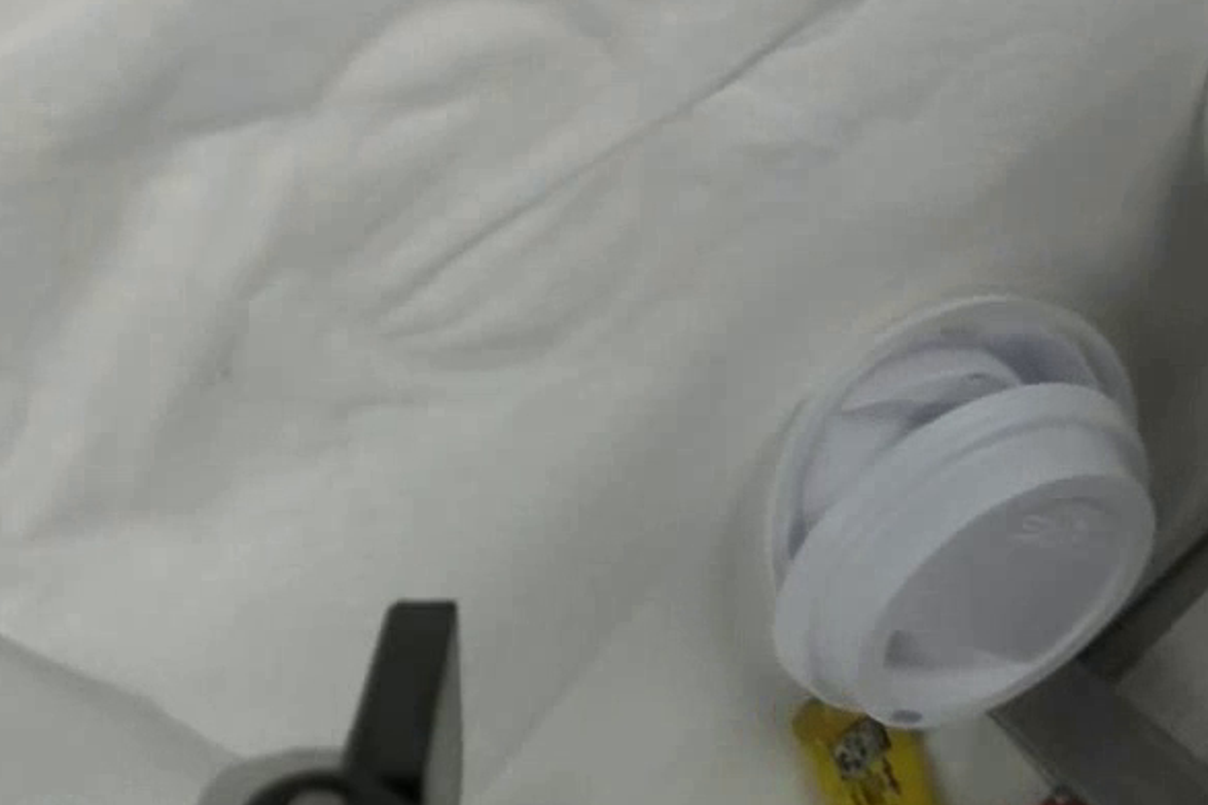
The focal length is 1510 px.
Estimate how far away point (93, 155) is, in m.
0.245
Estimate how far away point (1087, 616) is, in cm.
32.0
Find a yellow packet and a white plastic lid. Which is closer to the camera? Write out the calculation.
Yellow packet: at (867, 760), depth: about 36.1 cm
White plastic lid: at (957, 517), depth: about 29.0 cm
Depths: 29.0 < 36.1
Answer: white plastic lid
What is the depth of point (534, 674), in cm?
32.2
